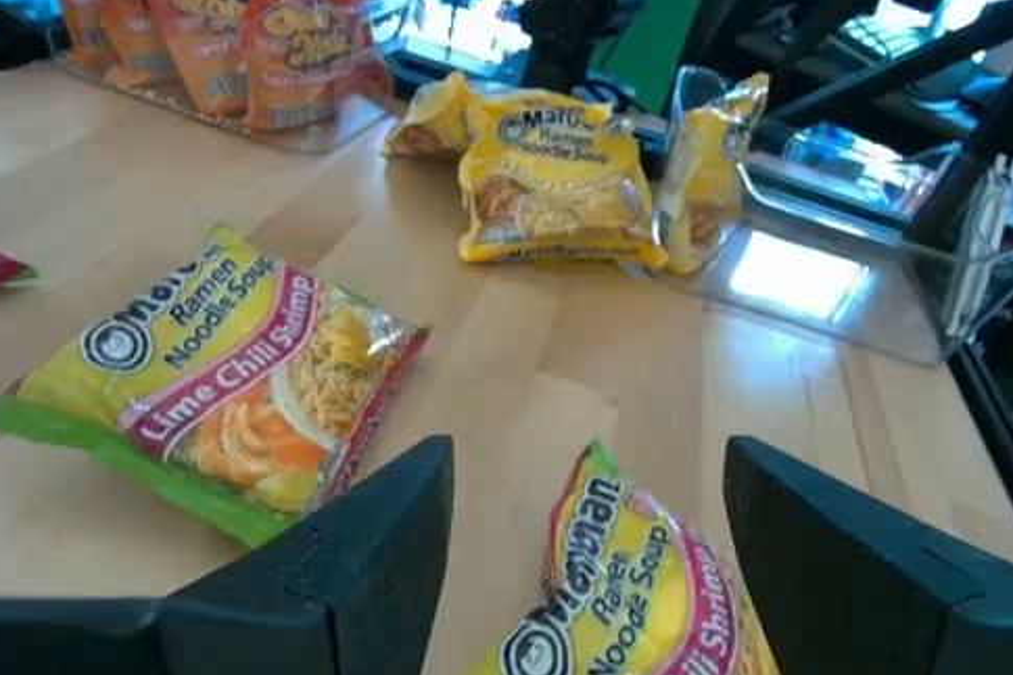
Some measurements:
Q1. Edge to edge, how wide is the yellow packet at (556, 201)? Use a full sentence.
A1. The yellow packet at (556, 201) is approximately 125 millimeters in width.

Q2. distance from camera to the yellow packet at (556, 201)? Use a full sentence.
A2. Looking through the camera, the yellow packet at (556, 201) is about 439 millimeters away.

